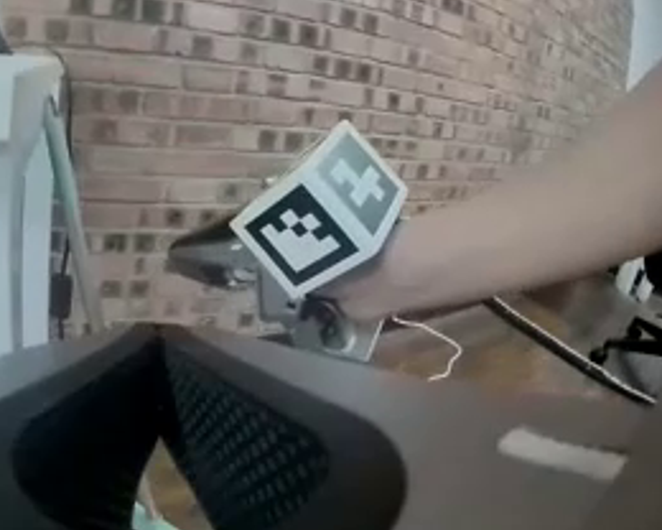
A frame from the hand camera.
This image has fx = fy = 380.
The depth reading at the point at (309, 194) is 8.6 in.
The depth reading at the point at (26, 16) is 16.4 in.
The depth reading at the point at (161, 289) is 33.9 in.
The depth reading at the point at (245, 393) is 3.3 in.
